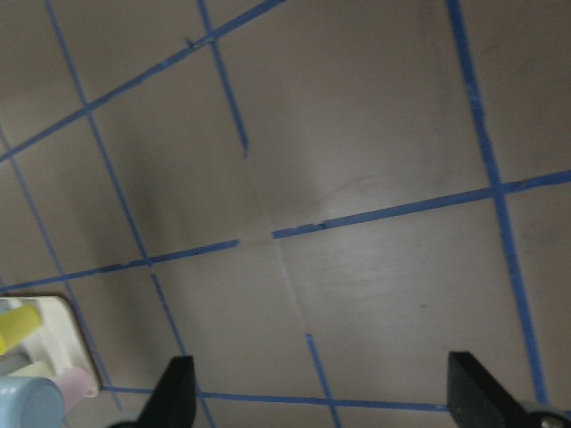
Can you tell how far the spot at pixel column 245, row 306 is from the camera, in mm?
567 mm.

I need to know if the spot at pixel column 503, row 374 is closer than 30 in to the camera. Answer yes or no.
Yes.

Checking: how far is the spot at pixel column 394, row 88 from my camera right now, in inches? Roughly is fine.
15 in.

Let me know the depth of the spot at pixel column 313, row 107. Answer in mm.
432 mm.

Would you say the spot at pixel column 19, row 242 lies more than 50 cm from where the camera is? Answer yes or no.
Yes.

